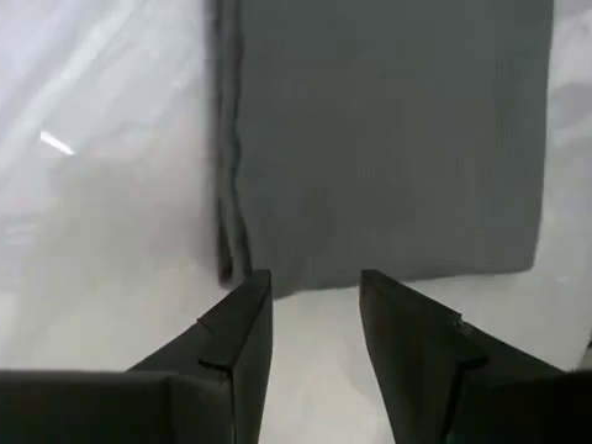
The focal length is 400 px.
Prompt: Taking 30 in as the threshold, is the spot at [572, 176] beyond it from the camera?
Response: No.

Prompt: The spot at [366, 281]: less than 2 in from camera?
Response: No.

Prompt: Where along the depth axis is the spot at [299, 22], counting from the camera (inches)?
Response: Around 8.6 in.

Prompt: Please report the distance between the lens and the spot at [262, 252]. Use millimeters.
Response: Its depth is about 207 mm.

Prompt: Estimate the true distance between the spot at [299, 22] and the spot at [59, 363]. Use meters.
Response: About 0.209 m.

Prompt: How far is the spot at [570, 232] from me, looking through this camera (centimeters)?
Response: The depth is 36.0 cm.

